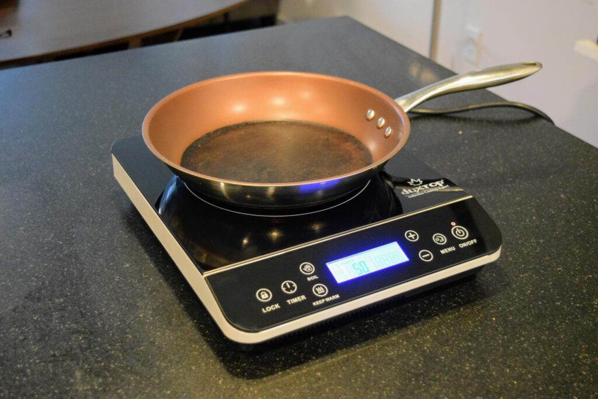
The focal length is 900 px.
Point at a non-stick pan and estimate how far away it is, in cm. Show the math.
Location: (289, 134)
Endpoints: (154, 152), (540, 68)
Size in the image = √((540 − 154)² + (152 − 68)²) = 395 px
Real size ≈ 40.7 cm
Depth = focal length × real size / size in the image = 900 × 40.7 / 395 = 92.7 cm
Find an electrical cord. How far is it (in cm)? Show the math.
Location: (479, 107)
Endpoints: (410, 110), (548, 115)
Size in the image = √((548 − 410)² + (115 − 110)²) = 138 px
Real size ≈ 17.6 cm
Depth = focal length × real size / size in the image = 900 × 17.6 / 138 = 114.8 cm
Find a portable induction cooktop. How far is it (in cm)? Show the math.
Location: (309, 244)
Endpoints: (159, 241), (497, 247)
Size in the image = √((497 − 159)² + (247 − 241)²) = 338 px
Real size ≈ 30.5 cm
Depth = focal length × real size / size in the image = 900 × 30.5 / 338 = 81.2 cm
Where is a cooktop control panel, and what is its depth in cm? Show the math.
Location: (353, 264)
Endpoints: (219, 305), (492, 224)
Size in the image = √((492 − 219)² + (305 − 224)²) = 285 px
Real size ≈ 25.0 cm
Depth = focal length × real size / size in the image = 900 × 25.0 / 285 = 78.9 cm
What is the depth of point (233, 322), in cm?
73.9
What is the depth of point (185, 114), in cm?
93.1
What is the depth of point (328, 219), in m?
0.842
